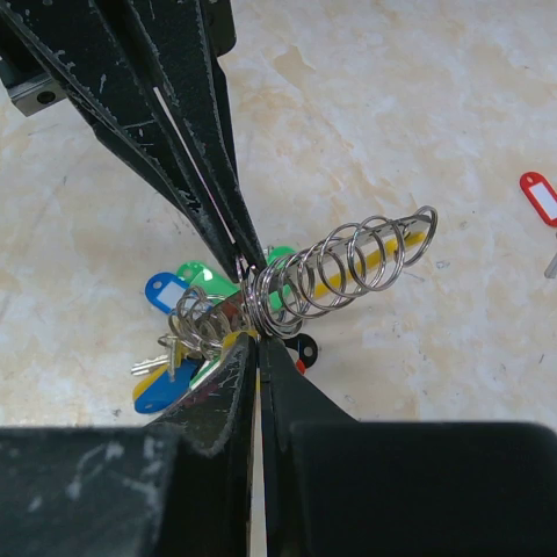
To grab the red-headed key, do I steer left or right? Tell me briefly.
Compared with the jaws, the red-headed key is off to the right.
Teleop check — nudging the hand 10cm forward, would it still be short of the red-headed key?
yes
